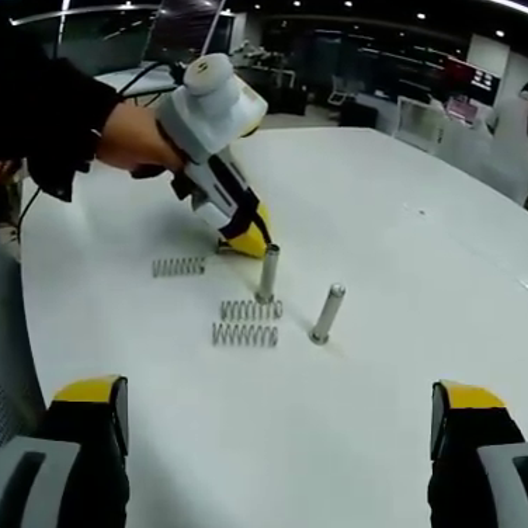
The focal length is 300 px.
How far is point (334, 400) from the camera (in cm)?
20.1
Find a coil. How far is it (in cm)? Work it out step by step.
Location: (249, 309)
Endpoints: (221, 311), (282, 311)
Apparent size = 282 - 221 = 61 px
Physical size ≈ 5.6 cm
Distance = focal length * physical size / apparent size = 300 * 5.6 / 61 = 27.5 cm
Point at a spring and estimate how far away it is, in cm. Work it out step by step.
Location: (226, 334)
Endpoints: (212, 333), (276, 336)
Apparent size = sqrt((276 - 212)^2 + (336 - 333)^2) = 64 px
Physical size ≈ 5.4 cm
Distance = focal length * physical size / apparent size = 300 * 5.4 / 64 = 25.3 cm
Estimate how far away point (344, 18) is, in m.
3.83
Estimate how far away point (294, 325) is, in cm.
25.6
